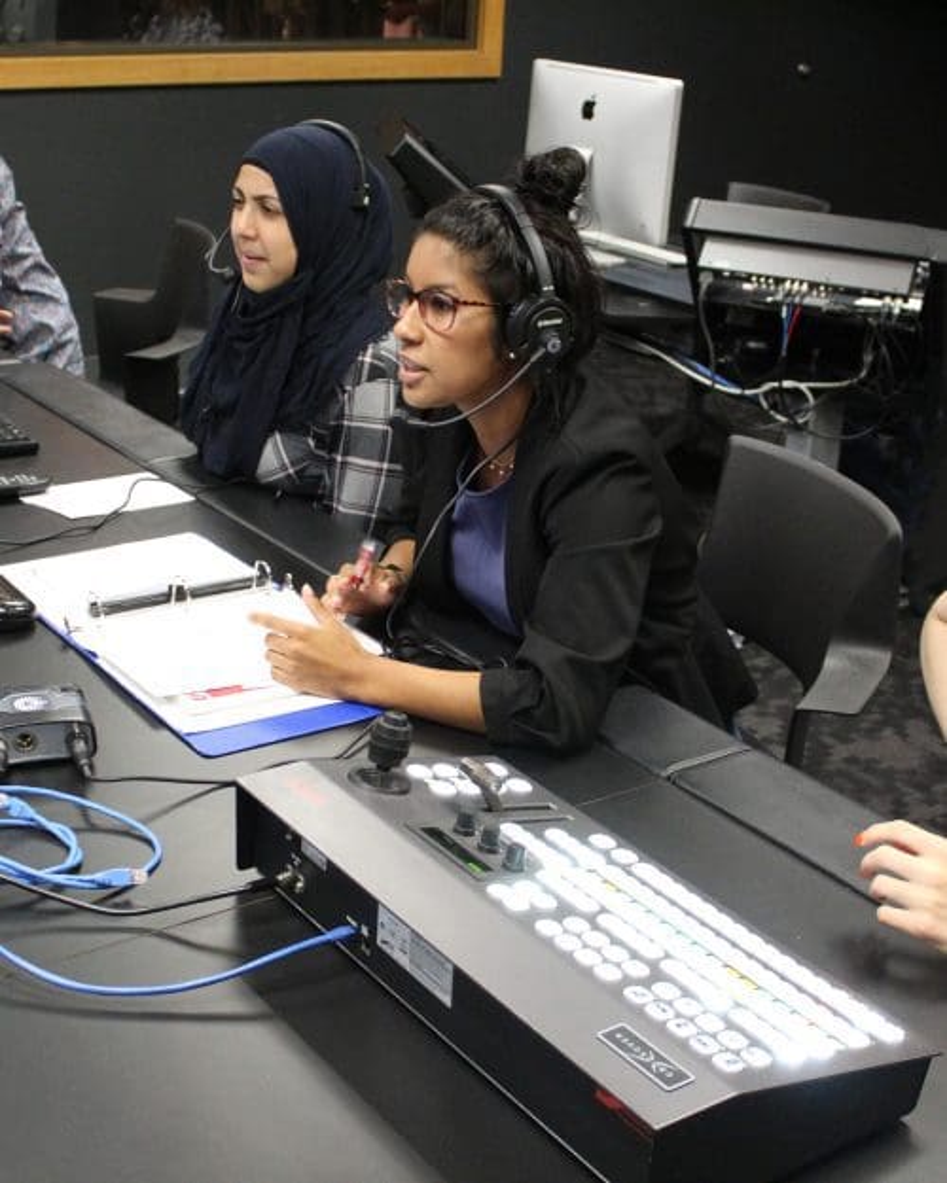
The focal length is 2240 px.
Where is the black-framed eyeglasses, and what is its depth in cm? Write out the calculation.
Pixel: (428, 305)
Edge pixels: (387, 296), (500, 307)
Apparent span = sqrt((500 - 387)**2 + (307 - 296)**2) = 114 px
Actual span ~ 12.8 cm
Depth = focal length * actual span / apparent span = 2240 * 12.8 / 114 = 251.5 cm
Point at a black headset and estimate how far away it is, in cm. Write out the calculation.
Pixel: (540, 307)
Edge pixels: (504, 186), (548, 360)
Apparent span = sqrt((548 - 504)**2 + (360 - 186)**2) = 179 px
Actual span ~ 19.6 cm
Depth = focal length * actual span / apparent span = 2240 * 19.6 / 179 = 245.3 cm
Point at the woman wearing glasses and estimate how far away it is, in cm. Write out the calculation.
Pixel: (508, 502)
Edge pixels: (508, 741), (531, 161)
Apparent span = sqrt((531 - 508)**2 + (741 - 161)**2) = 580 px
Actual span ~ 64.7 cm
Depth = focal length * actual span / apparent span = 2240 * 64.7 / 580 = 249.9 cm
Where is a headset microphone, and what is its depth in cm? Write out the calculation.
Pixel: (474, 409)
Edge pixels: (410, 426), (544, 354)
Apparent span = sqrt((544 - 410)**2 + (426 - 354)**2) = 152 px
Actual span ~ 18.2 cm
Depth = focal length * actual span / apparent span = 2240 * 18.2 / 152 = 268.2 cm
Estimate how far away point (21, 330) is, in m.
3.859
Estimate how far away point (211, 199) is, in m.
5.854
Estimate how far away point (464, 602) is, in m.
2.620
